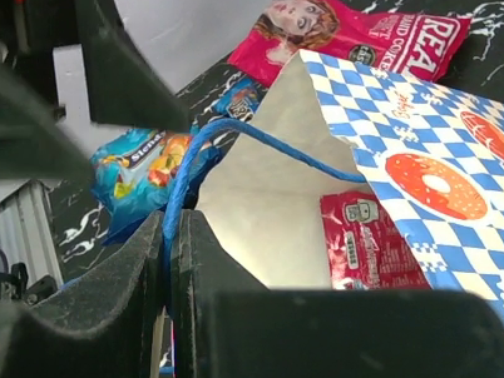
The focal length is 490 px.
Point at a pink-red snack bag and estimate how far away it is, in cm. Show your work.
Position in the image: (404, 43)
Edges: (246, 39), (467, 32)
Span in the image = sqrt((467 - 246)^2 + (39 - 32)^2) = 221 px
True span ≈ 25.6 cm
Distance from the camera = focal length * true span / span in the image = 490 * 25.6 / 221 = 56.8 cm
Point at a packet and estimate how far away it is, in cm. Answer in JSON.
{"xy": [137, 165], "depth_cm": 66.6}
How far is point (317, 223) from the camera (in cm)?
43.1
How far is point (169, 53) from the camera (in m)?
0.793
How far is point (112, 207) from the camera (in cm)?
63.3
